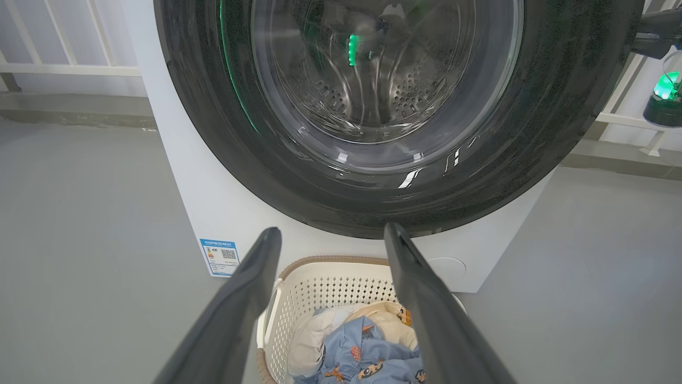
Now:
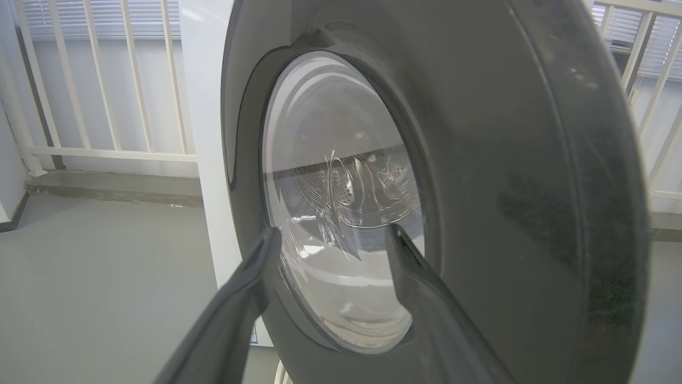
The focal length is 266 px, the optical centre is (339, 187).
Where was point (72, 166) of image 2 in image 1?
[28, 87]
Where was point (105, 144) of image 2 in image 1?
[57, 57]
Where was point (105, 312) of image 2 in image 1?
[72, 244]
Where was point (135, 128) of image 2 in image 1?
[88, 37]
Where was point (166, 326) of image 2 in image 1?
[141, 257]
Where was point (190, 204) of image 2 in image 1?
hidden
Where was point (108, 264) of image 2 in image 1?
[75, 193]
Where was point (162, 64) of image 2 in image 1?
out of view
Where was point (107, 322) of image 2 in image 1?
[76, 255]
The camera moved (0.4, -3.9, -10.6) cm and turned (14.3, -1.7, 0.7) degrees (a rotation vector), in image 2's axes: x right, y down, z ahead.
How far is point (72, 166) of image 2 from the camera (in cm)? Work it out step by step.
Same point in image 1: (28, 87)
Lens distortion: too large to triangulate
Depth by eye ≈ 148.0 cm
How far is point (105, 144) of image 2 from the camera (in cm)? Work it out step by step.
Same point in image 1: (57, 57)
Lens distortion: too large to triangulate
Depth by eye ≈ 130.9 cm
